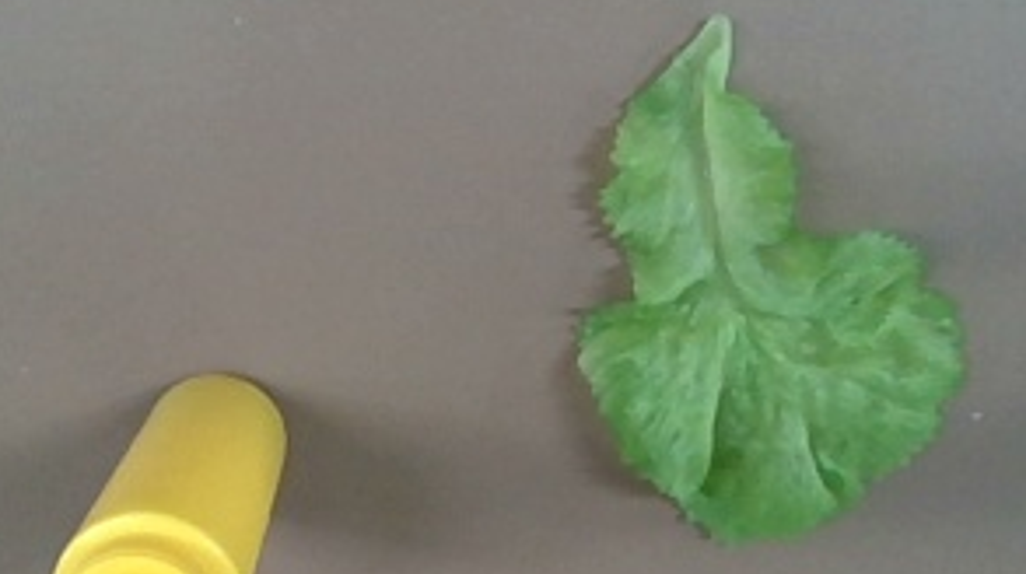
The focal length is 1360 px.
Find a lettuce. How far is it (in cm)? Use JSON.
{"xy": [761, 320], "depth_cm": 44.4}
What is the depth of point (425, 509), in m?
0.473
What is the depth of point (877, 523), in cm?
47.1
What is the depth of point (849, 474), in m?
0.460
